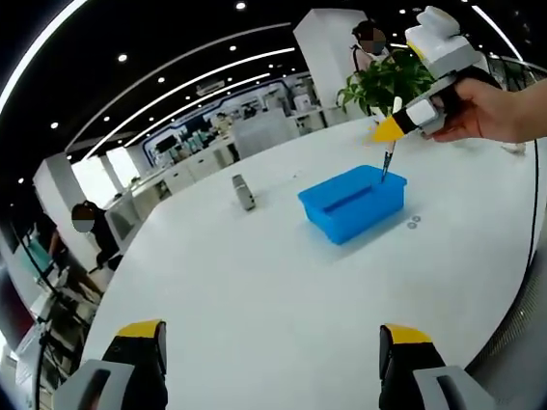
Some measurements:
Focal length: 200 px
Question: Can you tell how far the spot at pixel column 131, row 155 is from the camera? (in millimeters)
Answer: about 4696 mm

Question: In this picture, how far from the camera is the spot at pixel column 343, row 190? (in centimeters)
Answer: about 39.3 cm

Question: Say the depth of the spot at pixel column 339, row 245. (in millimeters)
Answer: about 296 mm

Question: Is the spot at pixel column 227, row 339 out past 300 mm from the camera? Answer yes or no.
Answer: no

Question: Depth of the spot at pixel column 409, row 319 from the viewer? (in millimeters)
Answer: about 154 mm

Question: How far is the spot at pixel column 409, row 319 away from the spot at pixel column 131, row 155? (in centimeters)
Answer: about 638.7 cm

